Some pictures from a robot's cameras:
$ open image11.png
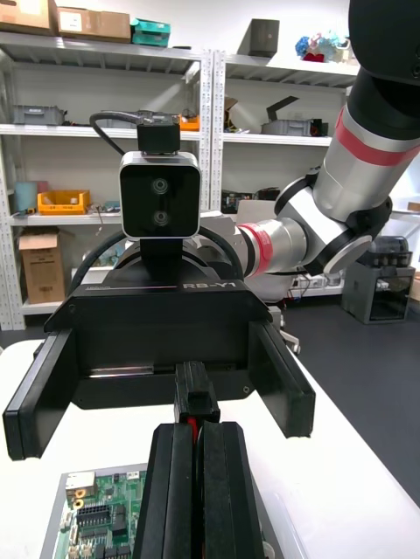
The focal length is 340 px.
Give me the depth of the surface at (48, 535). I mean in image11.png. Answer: It's 28.6 centimetres away.
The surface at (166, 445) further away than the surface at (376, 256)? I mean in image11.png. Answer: no
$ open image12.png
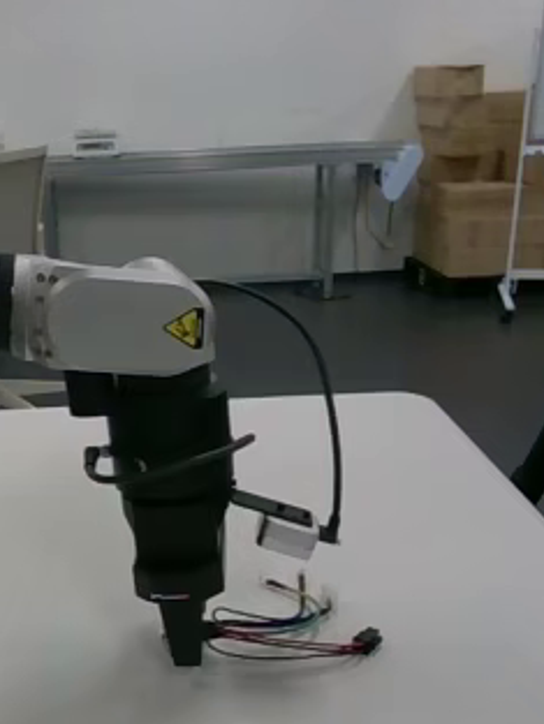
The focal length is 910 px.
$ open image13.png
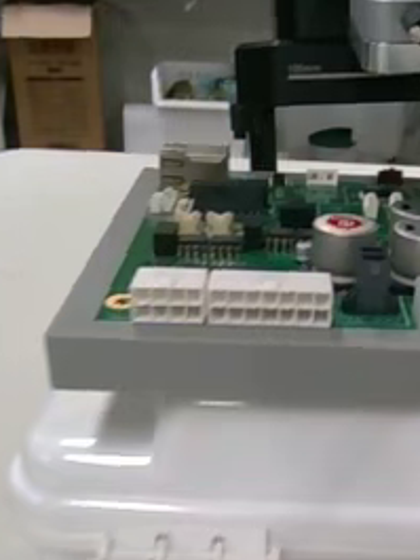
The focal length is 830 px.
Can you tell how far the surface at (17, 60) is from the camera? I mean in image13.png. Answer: It's roughly 271.5 centimetres from the lens.
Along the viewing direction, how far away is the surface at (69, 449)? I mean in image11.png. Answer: Roughly 56.1 centimetres from the viewpoint.
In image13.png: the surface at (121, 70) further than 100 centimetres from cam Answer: yes
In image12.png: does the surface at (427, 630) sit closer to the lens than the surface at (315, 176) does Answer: yes
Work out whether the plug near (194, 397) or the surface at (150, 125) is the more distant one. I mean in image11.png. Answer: It's the surface at (150, 125).
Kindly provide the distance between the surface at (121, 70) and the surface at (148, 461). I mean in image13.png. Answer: Around 283.0 centimetres, point to point.
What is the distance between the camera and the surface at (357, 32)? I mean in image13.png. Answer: 26.7 centimetres.
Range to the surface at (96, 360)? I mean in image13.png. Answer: 20.8 centimetres or so.
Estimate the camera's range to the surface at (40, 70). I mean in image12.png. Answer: Looks like 498.4 centimetres.
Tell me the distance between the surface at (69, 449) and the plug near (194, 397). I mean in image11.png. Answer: Somewhere around 55.6 centimetres.
